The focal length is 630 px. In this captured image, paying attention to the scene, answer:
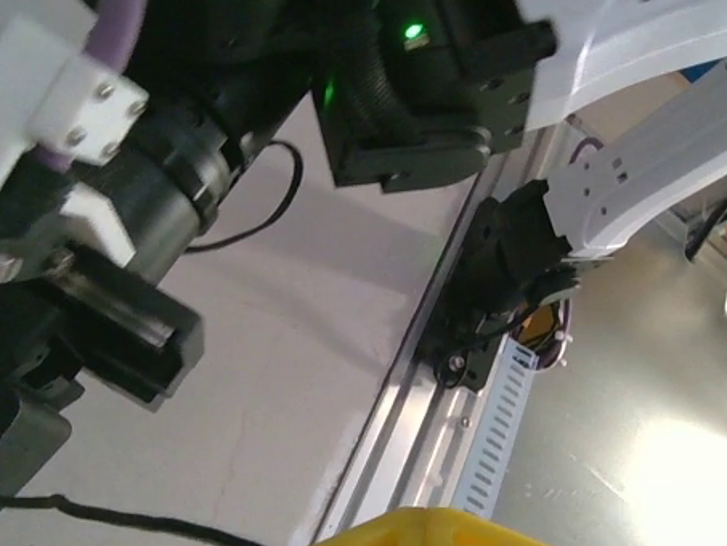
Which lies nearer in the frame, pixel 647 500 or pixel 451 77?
pixel 451 77

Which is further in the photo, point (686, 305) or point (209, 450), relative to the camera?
point (686, 305)

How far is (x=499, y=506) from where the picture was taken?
0.511m

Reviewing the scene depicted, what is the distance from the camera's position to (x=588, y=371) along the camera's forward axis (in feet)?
2.021

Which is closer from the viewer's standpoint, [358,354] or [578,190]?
[578,190]

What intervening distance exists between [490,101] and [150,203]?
11.5 centimetres

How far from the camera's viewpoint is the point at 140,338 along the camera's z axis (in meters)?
0.170

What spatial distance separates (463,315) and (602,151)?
0.623ft

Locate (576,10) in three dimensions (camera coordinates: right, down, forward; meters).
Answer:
(0.073, -0.089, 0.212)

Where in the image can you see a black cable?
[175,529]

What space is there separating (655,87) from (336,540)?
753 millimetres

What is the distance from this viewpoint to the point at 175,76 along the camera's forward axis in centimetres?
19.3

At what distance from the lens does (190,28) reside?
172 mm

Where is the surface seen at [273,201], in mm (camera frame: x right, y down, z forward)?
(-72, -58, 527)

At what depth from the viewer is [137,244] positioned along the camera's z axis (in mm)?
185

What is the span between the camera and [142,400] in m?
0.198

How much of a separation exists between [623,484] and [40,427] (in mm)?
552

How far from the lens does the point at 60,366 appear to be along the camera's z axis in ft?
0.585
